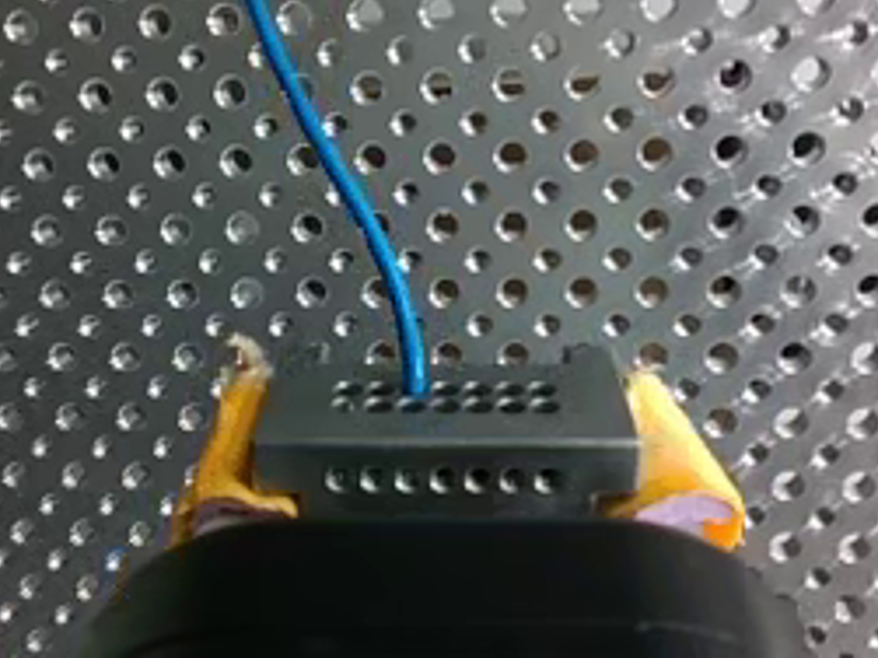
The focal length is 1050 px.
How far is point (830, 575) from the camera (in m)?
0.320
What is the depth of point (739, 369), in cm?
30.6
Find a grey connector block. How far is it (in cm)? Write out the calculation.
Position in the image: (512, 446)
Edges: (257, 432), (634, 432)
Size in the image = 634 - 257 = 377 px
True size ~ 3.9 cm
Distance = focal length * true size / size in the image = 1050 * 3.9 / 377 = 10.9 cm
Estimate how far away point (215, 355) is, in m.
0.323
